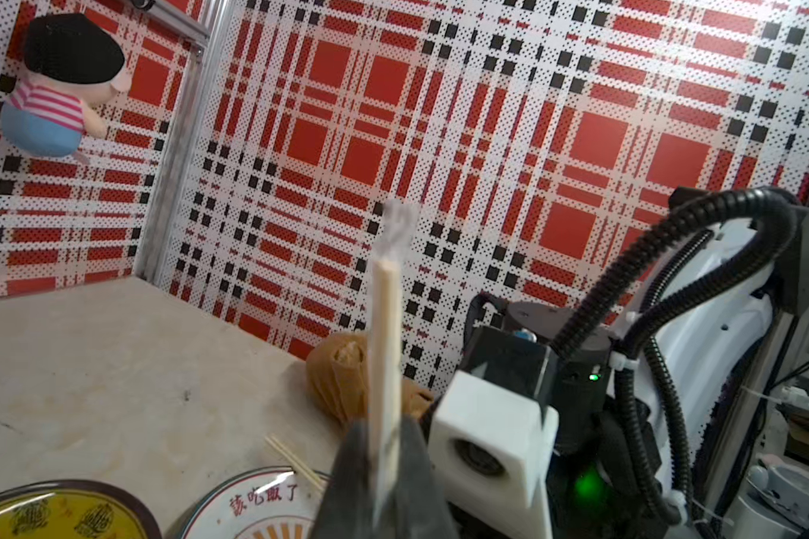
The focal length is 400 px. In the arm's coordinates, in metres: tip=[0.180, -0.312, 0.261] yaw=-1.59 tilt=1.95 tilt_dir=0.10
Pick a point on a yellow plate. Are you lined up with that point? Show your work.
Yellow plate: pixel (65, 526)
Where the gripper would land, going straight down: below the image
Error right in the image ≈ -0.169 m
Error up in the image ≈ 0.193 m
Image right, in the arm's axes = (cos(yaw), sin(yaw)) = (cos(-1.59), sin(-1.59)) = (-0.019, -1.000)
Image up, in the arm's axes = (-sin(yaw), cos(yaw)) = (1.000, -0.019)
Move = error right × image right + error up × image up = -0.169 × (-0.019, -1.000) + 0.193 × (1.000, -0.019) = (0.196, 0.165) m
Target = tip + move = (0.180, -0.312) + (0.196, 0.165) = (0.376, -0.147) m
Length of the move = √(0.196² + 0.165²) = 0.256 m
Lined up (within 0.02 m)? 0.256 ≥ 0.02, so no
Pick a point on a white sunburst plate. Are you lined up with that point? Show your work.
White sunburst plate: pixel (247, 528)
Where the gripper would land, going straight down: below the image
Error right in the image ≈ -0.041 m
Error up in the image ≈ 0.234 m
Image right, in the arm's axes = (cos(yaw), sin(yaw)) = (cos(-1.59), sin(-1.59)) = (-0.019, -1.000)
Image up, in the arm's axes = (-sin(yaw), cos(yaw)) = (1.000, -0.019)
Move = error right × image right + error up × image up = -0.041 × (-0.019, -1.000) + 0.234 × (1.000, -0.019) = (0.235, 0.037) m
Target = tip + move = (0.180, -0.312) + (0.235, 0.037) = (0.415, -0.275) m
Length of the move = √(0.235² + 0.037²) = 0.238 m
Lined up (within 0.02 m)? 0.238 ≥ 0.02, so no
